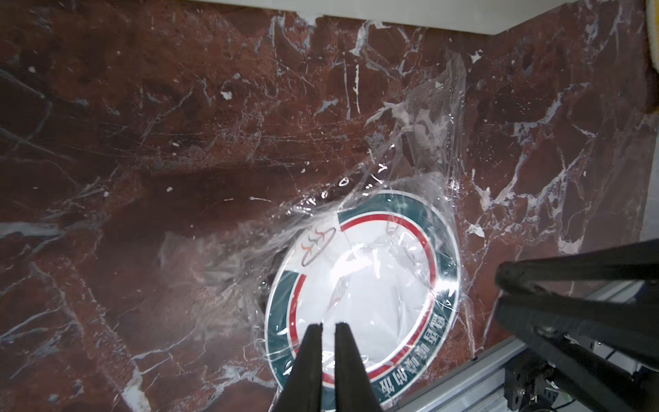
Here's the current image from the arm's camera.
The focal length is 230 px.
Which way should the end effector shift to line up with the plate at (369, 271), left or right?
Compared with the jaws, the plate is off to the right.
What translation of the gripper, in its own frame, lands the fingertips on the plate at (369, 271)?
The fingertips will meet the plate at (369, 271) after a gripper-frame move of 3.6 cm to the right, 4.9 cm down and 9.1 cm forward.
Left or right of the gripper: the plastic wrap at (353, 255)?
In the photo, the plastic wrap at (353, 255) is found to the right of the gripper.
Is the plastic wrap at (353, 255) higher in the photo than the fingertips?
Yes.
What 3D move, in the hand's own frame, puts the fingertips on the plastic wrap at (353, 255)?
The fingertips will meet the plastic wrap at (353, 255) after a gripper-frame move of 2.1 cm to the right, 3.1 cm down and 8.9 cm forward.
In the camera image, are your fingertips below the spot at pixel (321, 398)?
No.
